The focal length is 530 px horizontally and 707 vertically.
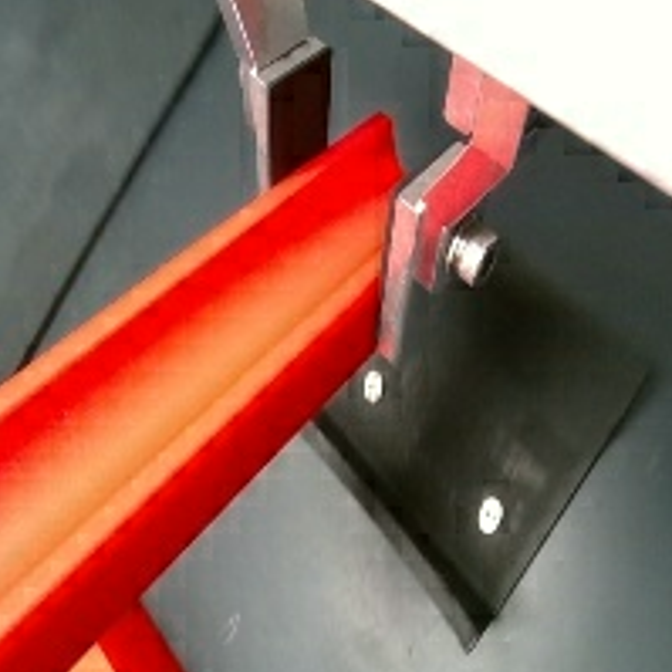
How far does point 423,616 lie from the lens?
0.847ft

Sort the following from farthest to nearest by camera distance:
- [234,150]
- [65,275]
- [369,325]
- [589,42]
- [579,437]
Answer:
[65,275] > [234,150] > [579,437] > [369,325] > [589,42]

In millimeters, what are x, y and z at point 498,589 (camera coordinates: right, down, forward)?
(75, 88, 242)

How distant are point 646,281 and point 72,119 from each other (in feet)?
1.188

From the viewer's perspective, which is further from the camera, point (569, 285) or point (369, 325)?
point (569, 285)

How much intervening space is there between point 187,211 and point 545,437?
253 millimetres

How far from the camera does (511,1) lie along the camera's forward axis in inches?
2.69

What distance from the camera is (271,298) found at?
0.464ft

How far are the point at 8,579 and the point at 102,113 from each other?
330mm

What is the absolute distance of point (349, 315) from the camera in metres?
0.142

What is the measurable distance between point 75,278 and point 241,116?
0.157 metres

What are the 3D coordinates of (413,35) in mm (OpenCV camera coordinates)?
(47, -136, 329)

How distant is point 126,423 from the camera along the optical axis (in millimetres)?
118

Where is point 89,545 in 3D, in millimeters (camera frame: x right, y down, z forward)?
(-49, 31, 101)

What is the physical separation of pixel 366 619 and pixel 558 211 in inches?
7.28

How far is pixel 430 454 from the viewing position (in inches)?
10.48

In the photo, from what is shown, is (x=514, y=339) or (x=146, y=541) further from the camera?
(x=514, y=339)

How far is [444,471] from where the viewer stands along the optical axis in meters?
0.262

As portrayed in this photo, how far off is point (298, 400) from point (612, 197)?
0.205m

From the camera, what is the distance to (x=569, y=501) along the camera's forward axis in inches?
9.54

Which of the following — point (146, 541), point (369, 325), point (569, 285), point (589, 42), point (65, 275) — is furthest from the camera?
point (65, 275)

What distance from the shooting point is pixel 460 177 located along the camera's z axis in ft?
0.413

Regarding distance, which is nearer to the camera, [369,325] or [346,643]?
[369,325]
